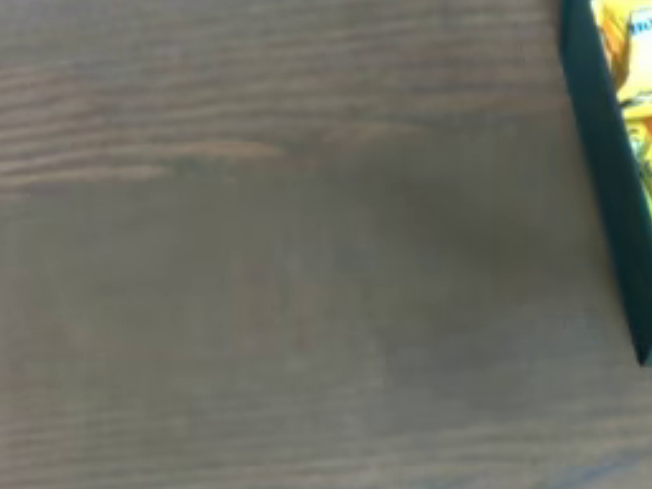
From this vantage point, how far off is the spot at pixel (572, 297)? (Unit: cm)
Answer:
about 38.8 cm
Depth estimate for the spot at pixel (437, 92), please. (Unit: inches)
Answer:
about 17.4 in
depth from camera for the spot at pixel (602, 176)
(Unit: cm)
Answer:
about 37.8 cm
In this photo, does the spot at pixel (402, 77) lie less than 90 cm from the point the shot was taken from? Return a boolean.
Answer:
true
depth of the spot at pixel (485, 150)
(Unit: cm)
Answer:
about 42.5 cm
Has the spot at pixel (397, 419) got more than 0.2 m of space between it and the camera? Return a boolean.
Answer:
true
